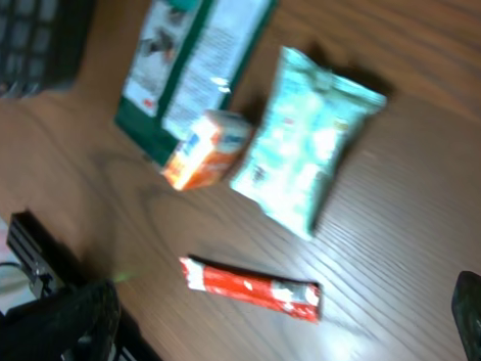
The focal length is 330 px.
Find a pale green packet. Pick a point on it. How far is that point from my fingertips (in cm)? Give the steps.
Where the fingertips would meet: pixel (279, 304), depth ≈ 9.5 cm
Pale green packet: pixel (320, 107), depth ≈ 23.7 cm
Forward = object depth − fingertip depth = 23.7 − 9.5 = 14.2 cm
Right of the fingertips ≈ 2.9 cm
Down from the fingertips ≈ -8.8 cm
Distance = √(forward² + right² + down²) = √(14.2² + 2.9² + (-8.8)²) = 17.0 cm
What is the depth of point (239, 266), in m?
0.326
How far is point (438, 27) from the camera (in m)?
0.227
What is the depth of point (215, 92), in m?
0.313
